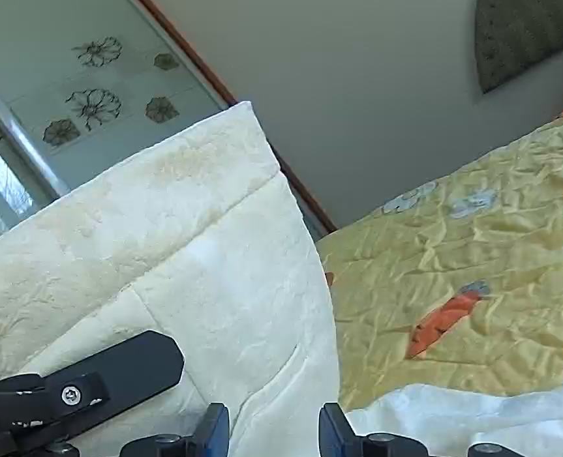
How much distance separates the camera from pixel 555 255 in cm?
36.2

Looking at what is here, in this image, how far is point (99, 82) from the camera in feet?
4.384

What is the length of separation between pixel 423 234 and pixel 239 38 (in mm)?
1263

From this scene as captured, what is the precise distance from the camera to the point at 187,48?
66.05 inches

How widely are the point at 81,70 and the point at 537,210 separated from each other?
1285 millimetres

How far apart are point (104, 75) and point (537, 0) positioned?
126.2 centimetres

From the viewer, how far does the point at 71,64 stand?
1.290 meters

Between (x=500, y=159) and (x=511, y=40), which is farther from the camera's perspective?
(x=511, y=40)

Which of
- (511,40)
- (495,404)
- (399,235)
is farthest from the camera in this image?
(511,40)

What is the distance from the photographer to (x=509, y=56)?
1237 millimetres

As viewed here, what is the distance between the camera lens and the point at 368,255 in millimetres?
672

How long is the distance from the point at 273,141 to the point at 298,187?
0.625ft

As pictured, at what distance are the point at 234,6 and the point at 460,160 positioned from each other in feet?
2.973

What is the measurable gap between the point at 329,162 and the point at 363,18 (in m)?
0.518

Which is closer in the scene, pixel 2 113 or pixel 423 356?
pixel 423 356

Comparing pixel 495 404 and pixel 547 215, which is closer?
pixel 495 404

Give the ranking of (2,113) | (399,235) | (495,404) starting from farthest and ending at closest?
(2,113) > (399,235) > (495,404)

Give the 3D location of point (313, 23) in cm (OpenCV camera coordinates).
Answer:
(10.3, -66.7, 148.3)

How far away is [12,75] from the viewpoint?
3.702 ft

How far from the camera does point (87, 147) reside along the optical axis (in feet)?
3.950

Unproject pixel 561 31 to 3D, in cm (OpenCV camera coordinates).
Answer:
(77.2, -58.0, 112.8)

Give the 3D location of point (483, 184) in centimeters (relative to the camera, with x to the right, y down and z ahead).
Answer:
(27.4, -6.7, 62.6)

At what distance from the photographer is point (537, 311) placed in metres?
0.319
